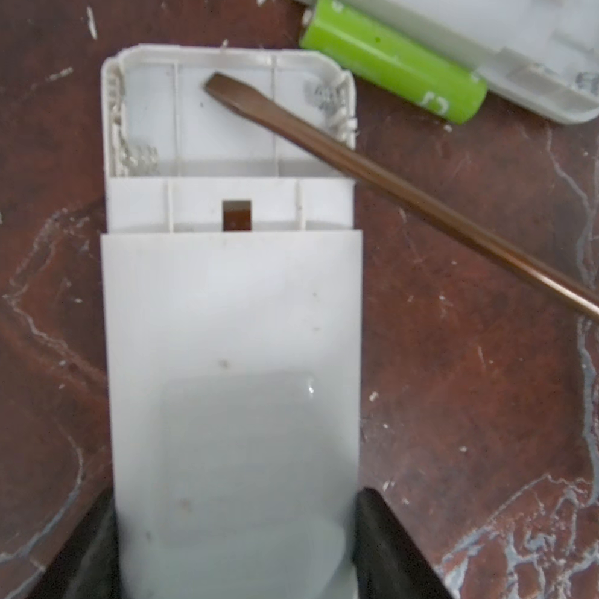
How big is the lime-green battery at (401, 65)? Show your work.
True size ≈ 4.3 cm
Opposite edges: (306, 16), (480, 106)
Apparent size = √((480 - 306)² + (106 - 16)²) = 196 px
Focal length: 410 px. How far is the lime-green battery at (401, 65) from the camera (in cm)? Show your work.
Depth = focal length · true size / apparent size = 410 · 4.3 / 196 = 9.0 cm
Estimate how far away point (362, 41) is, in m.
0.085
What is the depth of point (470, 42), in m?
0.082
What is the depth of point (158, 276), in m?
0.078
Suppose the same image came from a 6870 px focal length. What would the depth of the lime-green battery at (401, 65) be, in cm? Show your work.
Depth = focal length · true size / apparent size = 6870 · 4.3 / 196 = 150.7 cm
